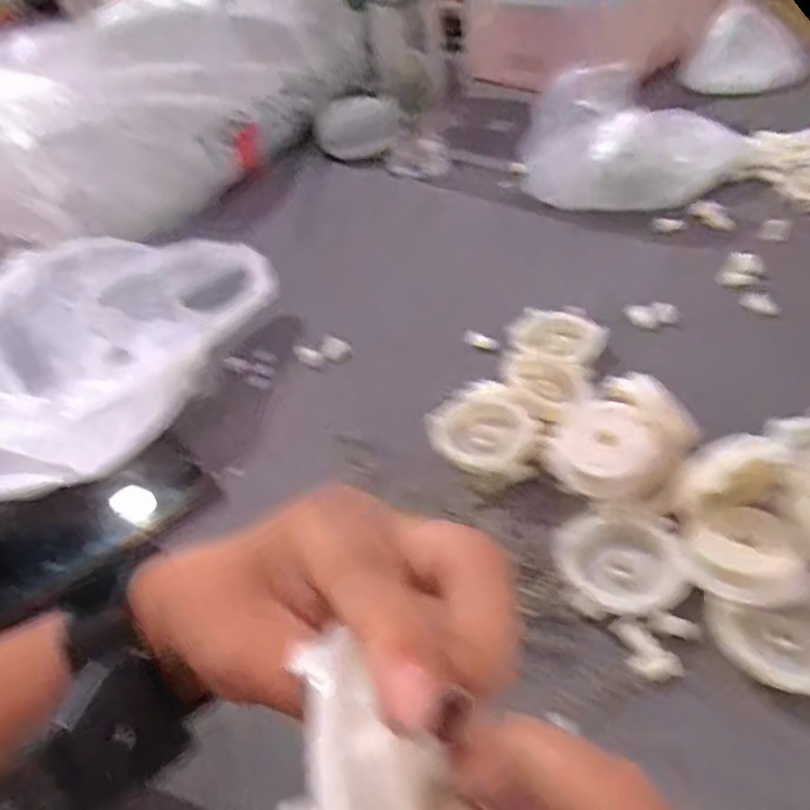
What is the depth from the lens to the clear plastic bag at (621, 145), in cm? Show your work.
Edge pixels: (520, 150), (750, 150)
Physical size across the line of sight: about 20.8 cm
Size in pixels = 750 - 520 = 230 px
Focal length: about 670 px
Depth = focal length * physical size / size in pixels = 670 * 20.8 / 230 = 60.6 cm
